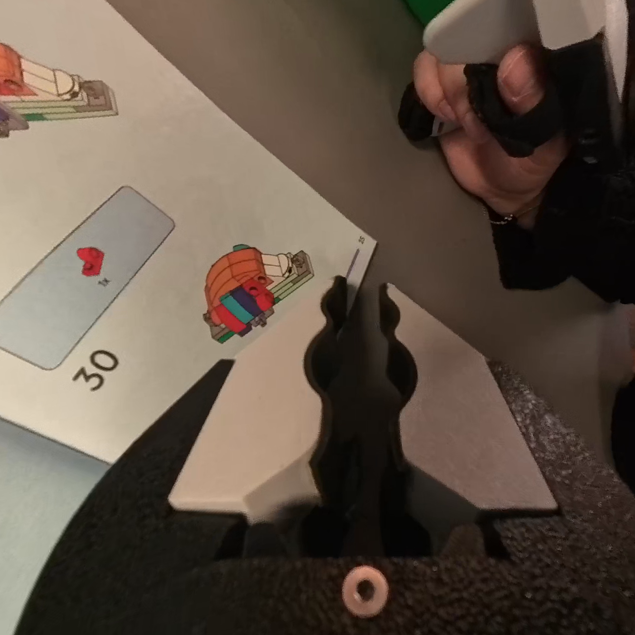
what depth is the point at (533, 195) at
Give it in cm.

approximately 22.1 centimeters

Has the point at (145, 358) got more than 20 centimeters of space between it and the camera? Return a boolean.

false

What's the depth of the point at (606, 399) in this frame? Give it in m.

approximately 0.271 meters

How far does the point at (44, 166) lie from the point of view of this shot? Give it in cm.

approximately 10.3 centimeters

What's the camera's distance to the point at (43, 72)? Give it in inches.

approximately 4.7 inches

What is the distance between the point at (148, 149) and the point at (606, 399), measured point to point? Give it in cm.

approximately 33.2 centimeters

